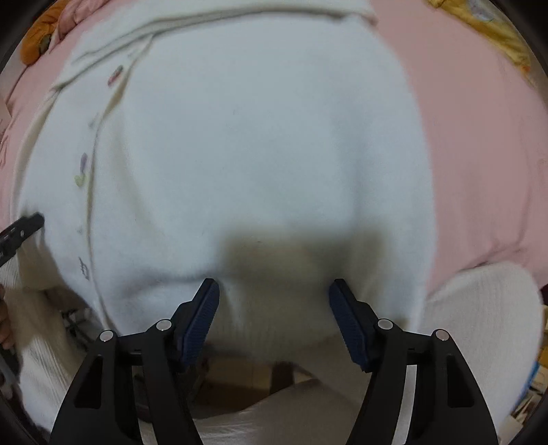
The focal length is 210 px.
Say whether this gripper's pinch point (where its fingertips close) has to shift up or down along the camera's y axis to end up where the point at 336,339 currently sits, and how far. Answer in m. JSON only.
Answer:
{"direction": "down", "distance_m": 0.033}

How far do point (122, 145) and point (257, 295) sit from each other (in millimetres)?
137

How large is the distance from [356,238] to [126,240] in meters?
0.141

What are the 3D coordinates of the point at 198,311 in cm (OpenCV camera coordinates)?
(-3.3, 3.6, 8.4)

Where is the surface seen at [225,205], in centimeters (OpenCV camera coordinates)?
(-2.6, -1.3, 11.2)

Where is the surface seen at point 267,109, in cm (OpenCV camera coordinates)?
(-0.3, -7.0, 11.0)

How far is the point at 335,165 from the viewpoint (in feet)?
0.363

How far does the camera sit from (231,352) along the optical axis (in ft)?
0.384

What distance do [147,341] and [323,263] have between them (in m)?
0.095

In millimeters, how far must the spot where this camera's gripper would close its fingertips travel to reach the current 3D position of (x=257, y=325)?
26

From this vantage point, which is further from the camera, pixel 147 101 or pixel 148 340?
pixel 147 101

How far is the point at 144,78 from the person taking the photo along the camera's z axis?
0.111 metres

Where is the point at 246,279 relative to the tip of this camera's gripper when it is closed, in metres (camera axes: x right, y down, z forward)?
(-0.016, -0.009, -0.015)

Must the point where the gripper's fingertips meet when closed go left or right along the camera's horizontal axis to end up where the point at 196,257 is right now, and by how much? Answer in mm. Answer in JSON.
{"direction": "left", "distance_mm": 45}

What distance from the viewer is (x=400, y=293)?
115 millimetres

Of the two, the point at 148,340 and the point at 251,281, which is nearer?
the point at 148,340

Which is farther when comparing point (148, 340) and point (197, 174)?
point (197, 174)

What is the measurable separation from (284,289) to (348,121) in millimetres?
106

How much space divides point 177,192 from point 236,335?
0.093 metres

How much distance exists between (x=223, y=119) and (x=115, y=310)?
154 millimetres

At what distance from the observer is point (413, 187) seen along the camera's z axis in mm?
111

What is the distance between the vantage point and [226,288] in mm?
115

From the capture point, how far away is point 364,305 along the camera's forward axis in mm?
86

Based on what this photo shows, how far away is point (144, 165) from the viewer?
11.2 centimetres

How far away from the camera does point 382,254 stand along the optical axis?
11.3cm
